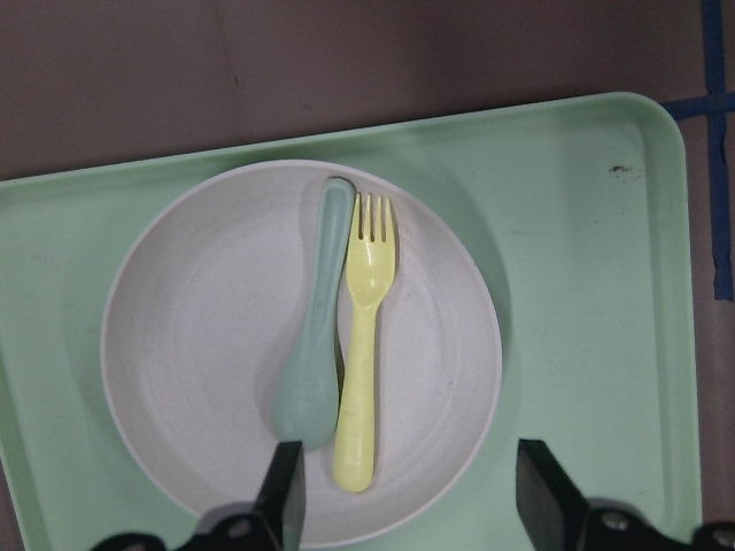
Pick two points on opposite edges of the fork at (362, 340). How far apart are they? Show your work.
True span ≈ 15.8 cm
Endpoints: (349, 490), (376, 196)
Span in the image = √((376 − 349)² + (490 − 196)²) = 295 px
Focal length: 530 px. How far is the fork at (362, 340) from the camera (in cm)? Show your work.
Depth = focal length × true span / span in the image = 530 × 15.8 / 295 = 28.4 cm
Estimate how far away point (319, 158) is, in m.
0.273
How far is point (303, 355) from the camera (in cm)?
27.8
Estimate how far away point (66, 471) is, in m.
0.297
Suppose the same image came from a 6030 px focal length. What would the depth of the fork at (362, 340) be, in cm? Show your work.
Depth = focal length × true span / span in the image = 6030 × 15.8 / 295 = 323.0 cm
